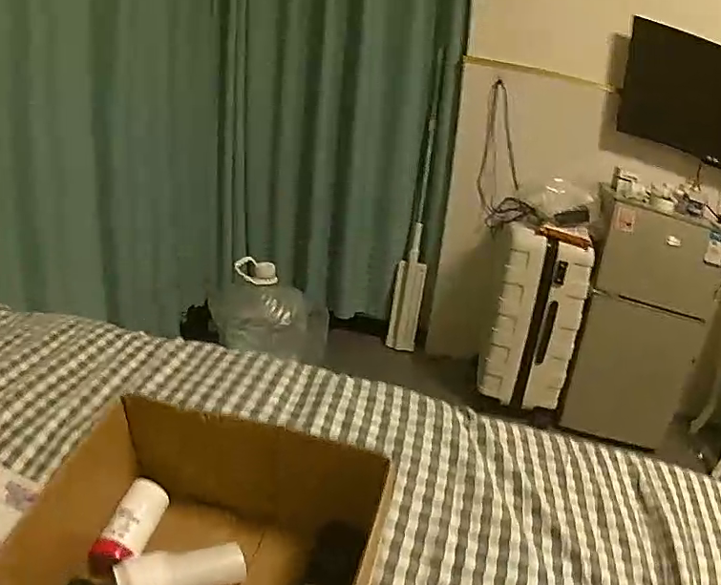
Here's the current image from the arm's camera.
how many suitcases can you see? just one
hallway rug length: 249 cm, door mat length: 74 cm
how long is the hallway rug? 249 cm
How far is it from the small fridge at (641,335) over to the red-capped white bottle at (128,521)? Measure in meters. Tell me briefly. Around 1.73 meters, point to point.
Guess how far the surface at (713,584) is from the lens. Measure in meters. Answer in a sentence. I'd say 0.42 meters.
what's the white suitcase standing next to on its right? It's standing next to the small grey fridge.
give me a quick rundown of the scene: It's a room with a checkered bedspread in the foreground and an open cardboard box holding a couple of white containers on top of it. Behind the bed are green curtains, a big clear plastic jug, a flat mop, a white suitcase and a small grey fridge. A dark flat screen is mounted on the wall at the upper right.
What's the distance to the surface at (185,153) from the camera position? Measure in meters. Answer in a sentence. The camera is 2.10 meters from the surface at (185,153).
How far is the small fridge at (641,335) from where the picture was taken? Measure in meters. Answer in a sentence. It's 1.75 meters away.
